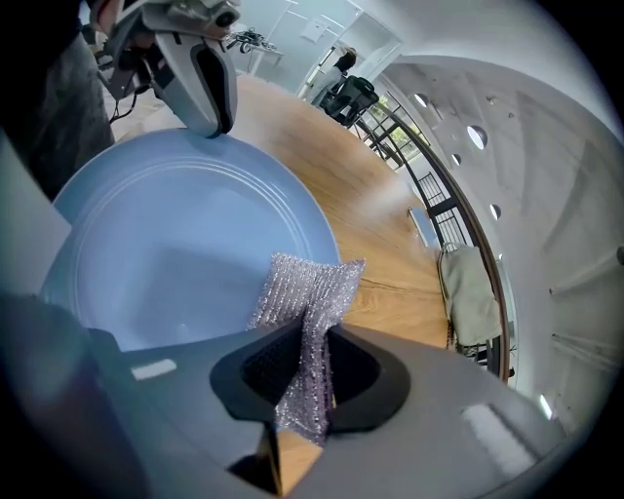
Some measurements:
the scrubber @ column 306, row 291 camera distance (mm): 120
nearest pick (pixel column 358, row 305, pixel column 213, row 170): pixel column 213, row 170
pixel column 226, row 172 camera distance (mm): 120
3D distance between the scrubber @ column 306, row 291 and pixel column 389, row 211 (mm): 308
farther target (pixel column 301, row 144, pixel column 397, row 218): pixel column 397, row 218
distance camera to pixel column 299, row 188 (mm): 137
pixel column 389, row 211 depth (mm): 325
